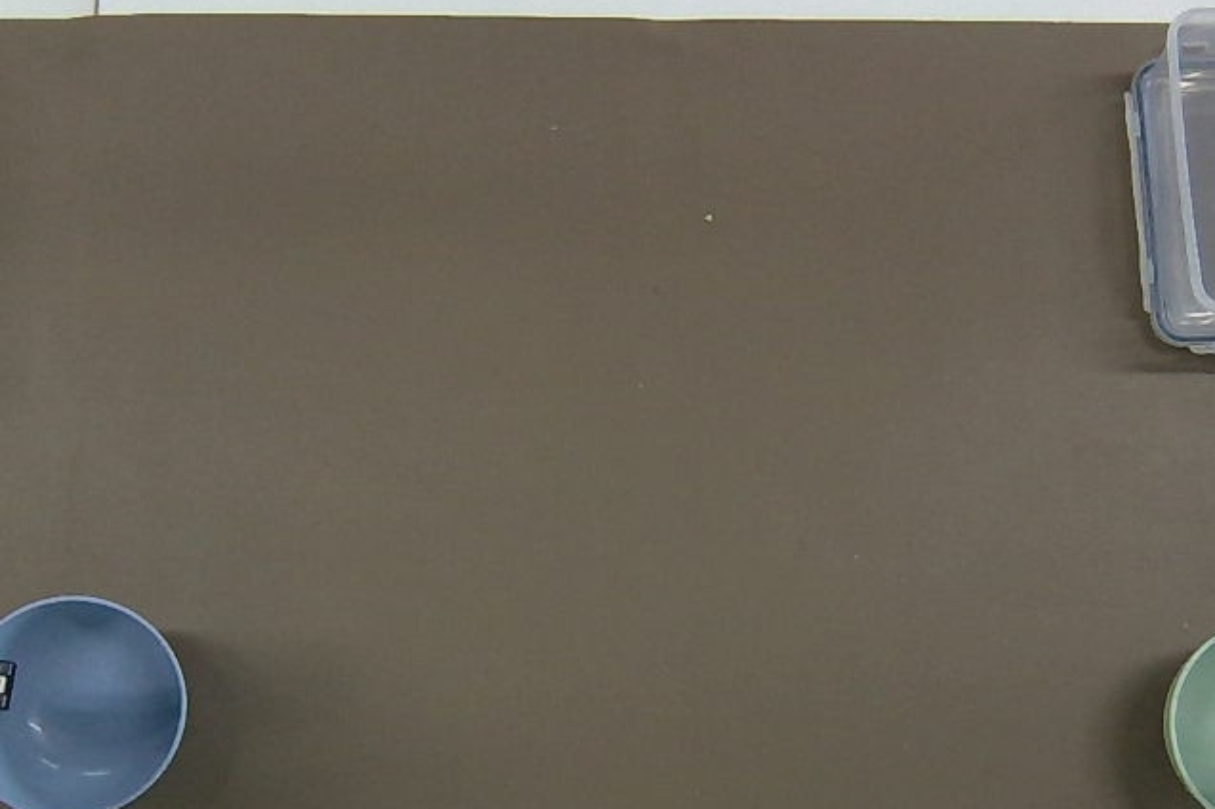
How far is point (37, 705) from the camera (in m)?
0.831
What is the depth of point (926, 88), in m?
0.892
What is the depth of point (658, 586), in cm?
85.3
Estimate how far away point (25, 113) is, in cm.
88.9
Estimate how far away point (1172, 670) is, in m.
0.840
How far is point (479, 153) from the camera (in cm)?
89.1
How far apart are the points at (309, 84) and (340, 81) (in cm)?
2.1
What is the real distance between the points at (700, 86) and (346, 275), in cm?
27.4
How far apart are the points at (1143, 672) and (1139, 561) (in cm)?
7.2
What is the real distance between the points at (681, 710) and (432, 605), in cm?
17.7
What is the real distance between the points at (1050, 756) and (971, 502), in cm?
17.2
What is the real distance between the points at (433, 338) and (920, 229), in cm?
33.7
